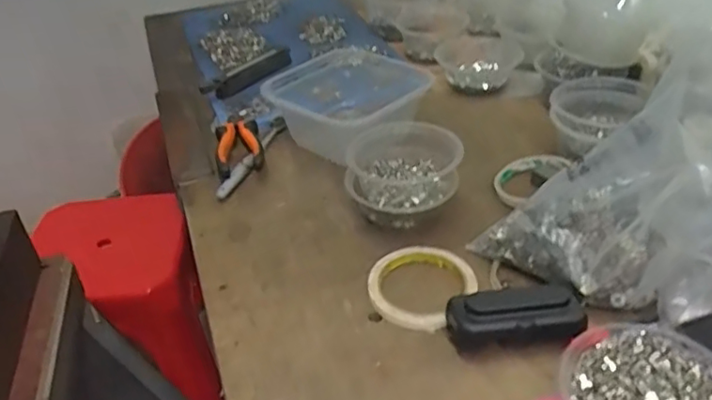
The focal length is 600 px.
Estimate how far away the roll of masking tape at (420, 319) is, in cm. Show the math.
Edge pixels: (367, 289), (478, 289)
True size ~ 10.2 cm
Apparent size = 478 - 367 = 111 px
Distance = focal length * true size / apparent size = 600 * 10.2 / 111 = 55.1 cm
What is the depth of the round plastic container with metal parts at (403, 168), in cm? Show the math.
Edge pixels: (343, 179), (459, 179)
True size ~ 12.2 cm
Apparent size = 459 - 343 = 116 px
Distance = focal length * true size / apparent size = 600 * 12.2 / 116 = 63.1 cm
